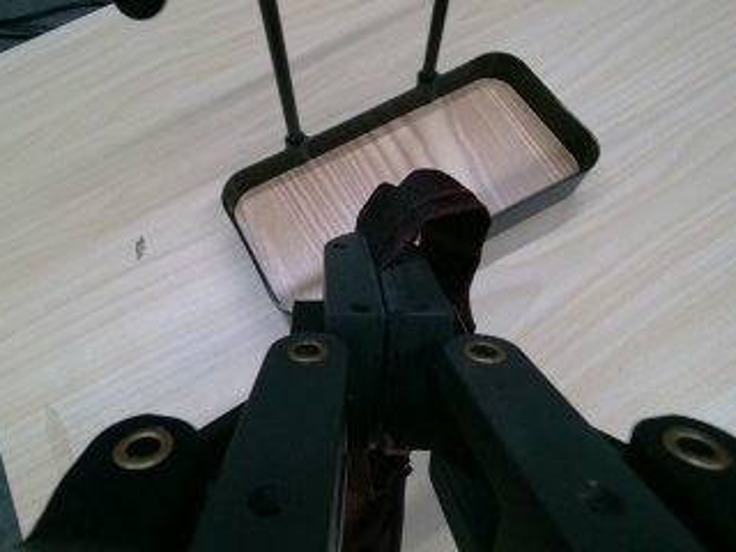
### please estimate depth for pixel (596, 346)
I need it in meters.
0.273 m

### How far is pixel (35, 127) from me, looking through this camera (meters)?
0.338 m

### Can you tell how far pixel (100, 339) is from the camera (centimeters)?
27.7 cm

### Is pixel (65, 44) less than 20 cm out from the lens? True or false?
False

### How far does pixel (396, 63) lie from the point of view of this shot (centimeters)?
35.2 cm

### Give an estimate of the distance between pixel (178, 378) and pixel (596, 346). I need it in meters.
0.226 m

